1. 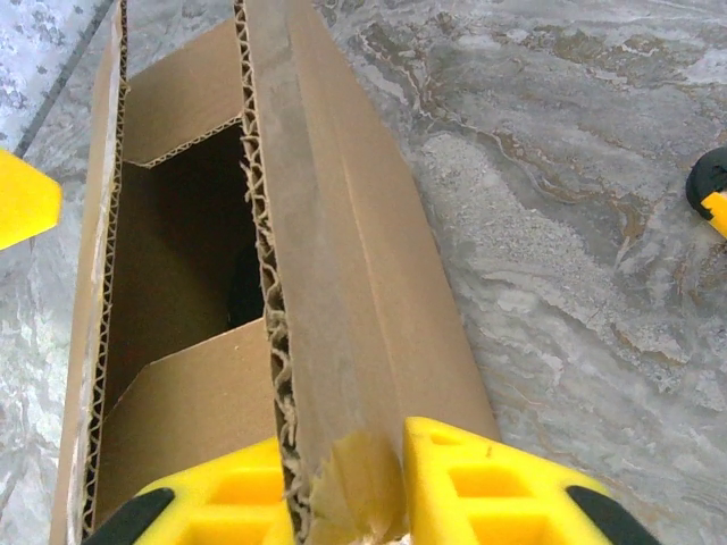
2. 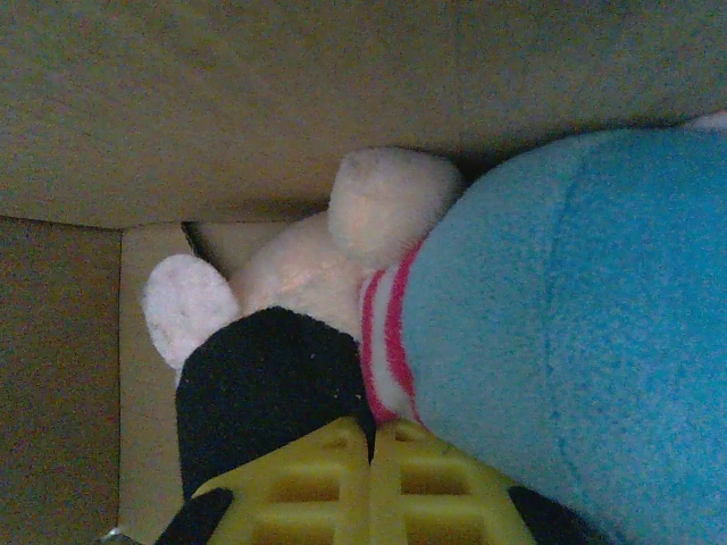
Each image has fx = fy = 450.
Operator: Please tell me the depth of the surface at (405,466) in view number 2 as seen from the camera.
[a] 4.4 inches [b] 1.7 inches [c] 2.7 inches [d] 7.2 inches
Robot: c
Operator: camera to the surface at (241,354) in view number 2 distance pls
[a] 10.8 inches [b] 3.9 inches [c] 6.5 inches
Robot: b
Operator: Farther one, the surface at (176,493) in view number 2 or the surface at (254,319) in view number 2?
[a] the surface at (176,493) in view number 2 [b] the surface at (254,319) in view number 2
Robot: a
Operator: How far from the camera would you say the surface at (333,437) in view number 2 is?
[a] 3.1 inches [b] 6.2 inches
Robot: a
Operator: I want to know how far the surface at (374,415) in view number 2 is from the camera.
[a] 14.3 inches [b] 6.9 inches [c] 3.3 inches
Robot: c
